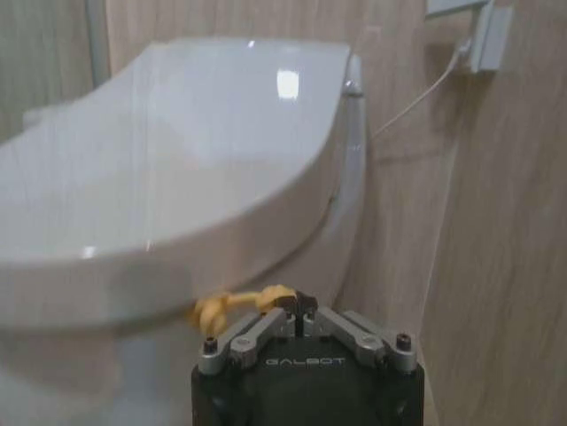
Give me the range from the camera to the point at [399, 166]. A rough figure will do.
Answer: 27 inches
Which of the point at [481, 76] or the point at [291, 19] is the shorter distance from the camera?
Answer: The point at [481, 76]
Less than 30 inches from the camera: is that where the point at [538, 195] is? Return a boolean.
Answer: True
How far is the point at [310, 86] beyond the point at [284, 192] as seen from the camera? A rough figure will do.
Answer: 5 inches
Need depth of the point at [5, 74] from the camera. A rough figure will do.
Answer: 29 inches
